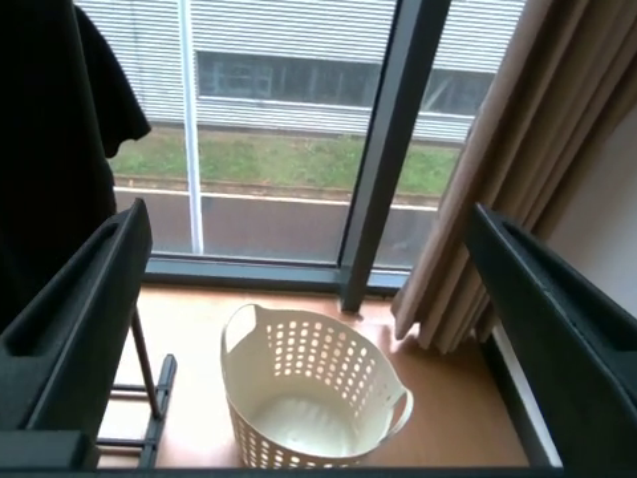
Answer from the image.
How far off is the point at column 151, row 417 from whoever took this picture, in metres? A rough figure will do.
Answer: 0.75 metres.
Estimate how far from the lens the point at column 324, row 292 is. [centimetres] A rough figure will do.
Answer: 101 centimetres.
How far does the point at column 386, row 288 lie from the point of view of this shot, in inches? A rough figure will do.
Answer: 39 inches.
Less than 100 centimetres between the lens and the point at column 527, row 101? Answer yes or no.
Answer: Yes.
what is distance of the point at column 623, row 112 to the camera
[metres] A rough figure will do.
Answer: 0.67 metres.
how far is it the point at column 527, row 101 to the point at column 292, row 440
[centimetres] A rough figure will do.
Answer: 67 centimetres.
